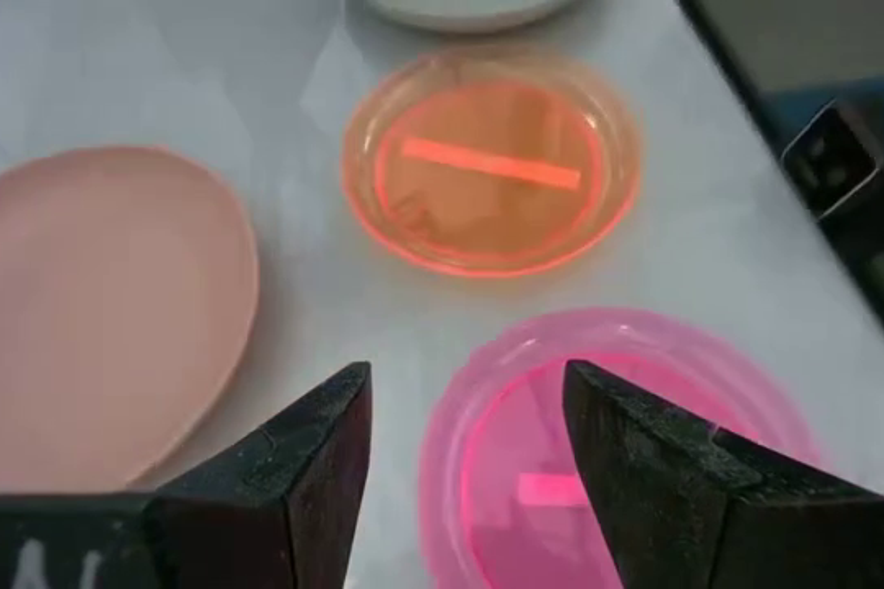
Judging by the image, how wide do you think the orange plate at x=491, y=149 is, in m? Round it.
about 0.16 m
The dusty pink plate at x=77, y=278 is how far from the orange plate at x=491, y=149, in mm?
about 237 mm
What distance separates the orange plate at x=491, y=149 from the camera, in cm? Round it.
about 30 cm
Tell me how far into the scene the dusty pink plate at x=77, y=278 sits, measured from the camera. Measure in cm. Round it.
about 28 cm
